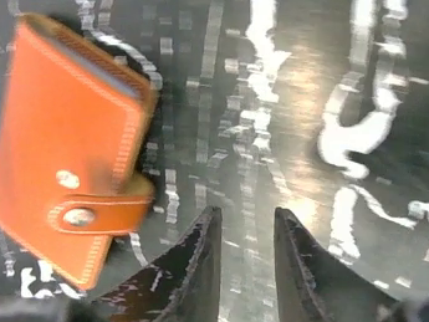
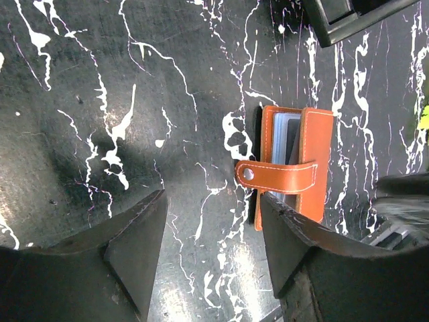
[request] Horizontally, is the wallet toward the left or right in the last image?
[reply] right
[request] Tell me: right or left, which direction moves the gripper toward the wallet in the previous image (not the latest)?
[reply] left
